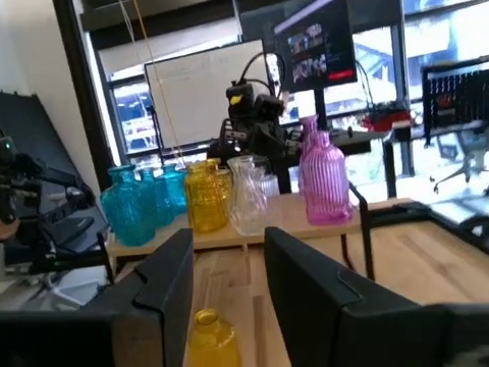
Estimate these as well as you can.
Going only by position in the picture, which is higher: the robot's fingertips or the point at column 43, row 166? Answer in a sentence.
The point at column 43, row 166 is higher in the picture.

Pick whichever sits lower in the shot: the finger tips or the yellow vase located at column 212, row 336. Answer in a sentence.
The yellow vase located at column 212, row 336 is lower in the shot.

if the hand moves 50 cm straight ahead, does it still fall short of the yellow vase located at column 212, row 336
No.

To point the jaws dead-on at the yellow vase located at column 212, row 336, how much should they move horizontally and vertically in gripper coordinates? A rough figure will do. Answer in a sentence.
To line the gripper up with the yellow vase located at column 212, row 336 in its own frame, it should move 1 cm right and 25 cm down.

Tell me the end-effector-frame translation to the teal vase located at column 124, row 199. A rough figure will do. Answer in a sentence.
Using the gripper's own axes, the move from the fingertips to the teal vase located at column 124, row 199 is 13 cm left, 15 cm down and 38 cm forward.

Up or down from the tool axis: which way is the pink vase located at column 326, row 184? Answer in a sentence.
For pointing at the pink vase located at column 326, row 184, the required vertical shift in the tool frame is down.

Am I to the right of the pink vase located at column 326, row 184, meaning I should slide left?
No.

